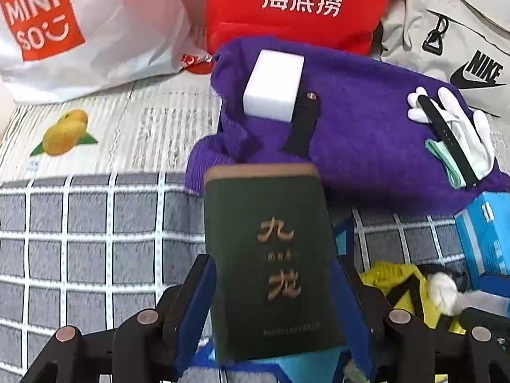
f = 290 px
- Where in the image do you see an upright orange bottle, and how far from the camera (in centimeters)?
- No upright orange bottle in view, so I can't say.
- Is a white foam block visible?
- Yes
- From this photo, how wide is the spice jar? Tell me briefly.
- This photo doesn't show any spice jar.
- At which pixel can you see a black strap, and how far away, in centimeters?
- <302, 129>, 28.6 cm
- Locate a dark green box with one point.
- <271, 265>
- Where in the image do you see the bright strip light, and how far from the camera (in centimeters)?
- I can't find the bright strip light in this picture.
